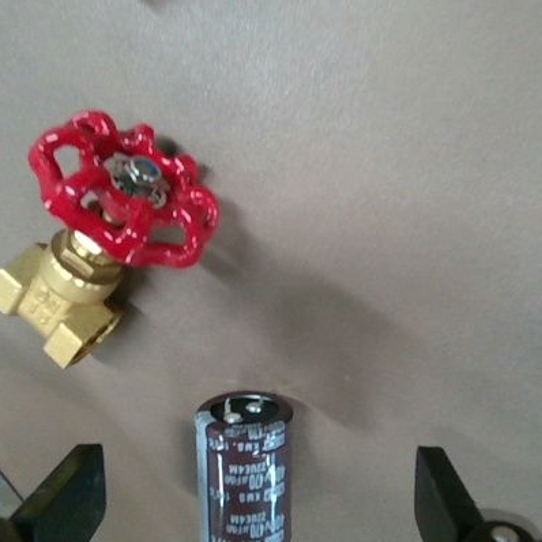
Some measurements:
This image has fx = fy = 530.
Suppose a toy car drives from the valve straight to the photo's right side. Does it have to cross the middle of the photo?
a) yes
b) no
a)
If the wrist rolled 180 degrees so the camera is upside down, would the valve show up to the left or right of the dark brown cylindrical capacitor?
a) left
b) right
b)
